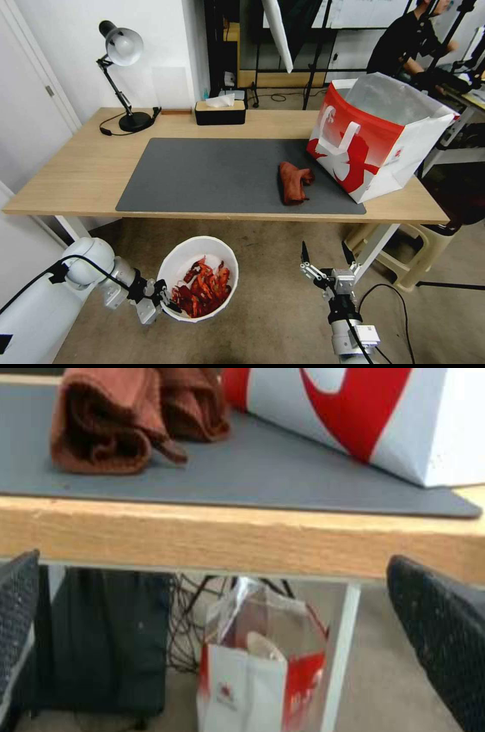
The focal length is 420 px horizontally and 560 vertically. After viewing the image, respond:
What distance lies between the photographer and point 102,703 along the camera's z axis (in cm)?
110.5

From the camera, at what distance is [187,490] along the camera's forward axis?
244 millimetres

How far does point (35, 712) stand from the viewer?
112.7 centimetres

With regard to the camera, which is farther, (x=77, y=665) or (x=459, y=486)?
(x=77, y=665)

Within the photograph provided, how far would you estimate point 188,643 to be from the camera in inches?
57.49

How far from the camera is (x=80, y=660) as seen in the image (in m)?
1.211

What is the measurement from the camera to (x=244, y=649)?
122.3 centimetres

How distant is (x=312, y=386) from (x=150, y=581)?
129.4cm

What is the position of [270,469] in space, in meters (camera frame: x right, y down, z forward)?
(0.018, -0.042, 0.299)

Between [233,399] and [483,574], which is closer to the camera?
[483,574]

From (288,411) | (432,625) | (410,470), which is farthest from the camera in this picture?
(288,411)

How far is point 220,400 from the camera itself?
1.143ft

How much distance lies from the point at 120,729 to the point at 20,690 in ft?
0.981

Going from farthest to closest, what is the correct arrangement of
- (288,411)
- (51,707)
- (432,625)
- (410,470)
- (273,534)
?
(51,707), (288,411), (410,470), (273,534), (432,625)

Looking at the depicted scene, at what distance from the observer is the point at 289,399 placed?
1.264ft

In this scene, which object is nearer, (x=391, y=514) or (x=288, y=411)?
(x=391, y=514)

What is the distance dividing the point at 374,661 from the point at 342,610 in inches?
26.64

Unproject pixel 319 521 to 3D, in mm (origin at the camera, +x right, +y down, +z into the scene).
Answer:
(40, -12, 235)

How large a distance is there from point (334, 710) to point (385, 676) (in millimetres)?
542

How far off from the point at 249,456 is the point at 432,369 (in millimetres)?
124

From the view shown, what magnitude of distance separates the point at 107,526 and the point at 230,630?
96.8cm

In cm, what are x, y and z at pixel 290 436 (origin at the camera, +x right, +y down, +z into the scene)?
(4.2, -7.8, 39.7)

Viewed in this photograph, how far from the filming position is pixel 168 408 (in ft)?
1.087
